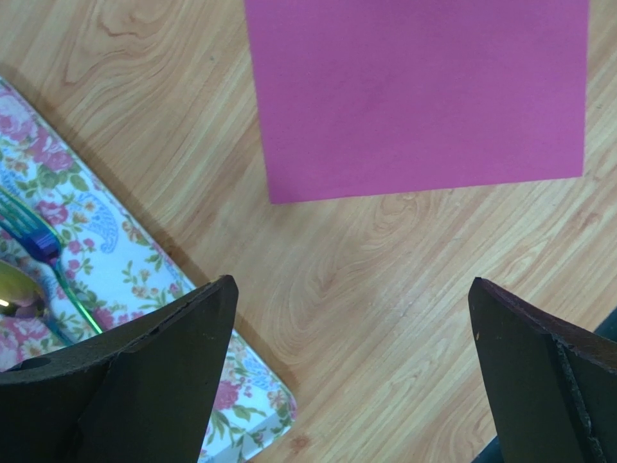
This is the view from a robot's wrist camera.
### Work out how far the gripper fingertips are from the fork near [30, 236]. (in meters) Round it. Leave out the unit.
0.24

